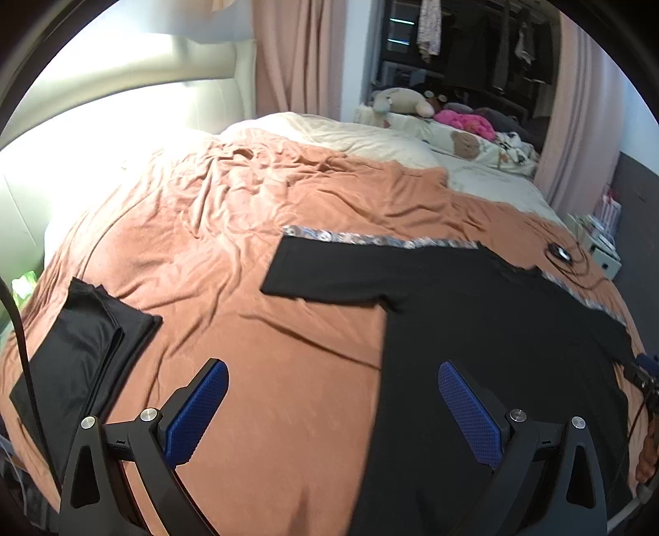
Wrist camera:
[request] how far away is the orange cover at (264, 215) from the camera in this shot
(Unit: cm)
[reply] Around 52.2 centimeters.
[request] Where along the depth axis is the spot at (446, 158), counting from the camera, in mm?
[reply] Looks like 1094 millimeters.
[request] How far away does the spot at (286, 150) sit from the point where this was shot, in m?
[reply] It's 0.726 meters away.
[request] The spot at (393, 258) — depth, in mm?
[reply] It's about 458 millimeters away.
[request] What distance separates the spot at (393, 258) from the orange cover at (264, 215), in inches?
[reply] The distance is about 11.2 inches.
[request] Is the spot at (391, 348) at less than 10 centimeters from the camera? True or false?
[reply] False
